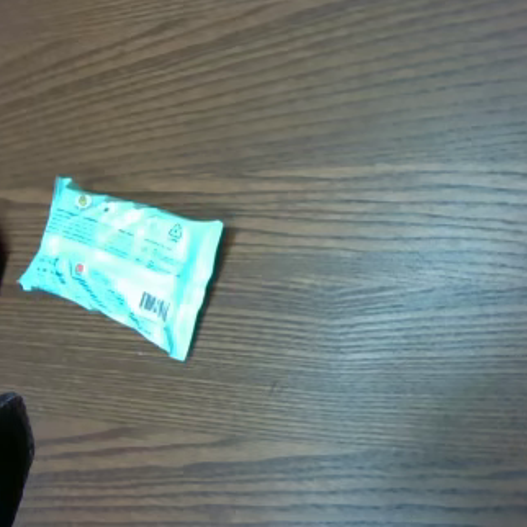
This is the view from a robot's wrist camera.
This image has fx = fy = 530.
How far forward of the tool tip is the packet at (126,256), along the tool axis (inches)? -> ~8.9 in
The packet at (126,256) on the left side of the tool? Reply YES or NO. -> YES
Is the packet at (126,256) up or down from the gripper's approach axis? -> down
